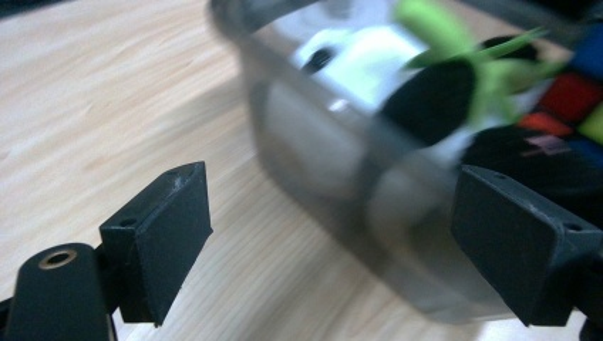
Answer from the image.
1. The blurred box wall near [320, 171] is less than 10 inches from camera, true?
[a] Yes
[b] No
[a]
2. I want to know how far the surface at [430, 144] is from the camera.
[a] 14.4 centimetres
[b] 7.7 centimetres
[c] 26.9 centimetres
[a]
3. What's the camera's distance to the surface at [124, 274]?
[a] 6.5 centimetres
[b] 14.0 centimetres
[a]
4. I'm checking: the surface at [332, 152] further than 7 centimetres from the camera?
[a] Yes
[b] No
[a]
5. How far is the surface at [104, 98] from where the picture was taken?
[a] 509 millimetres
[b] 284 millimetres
[b]
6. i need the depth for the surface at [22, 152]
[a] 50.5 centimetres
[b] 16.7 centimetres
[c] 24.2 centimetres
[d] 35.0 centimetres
[c]
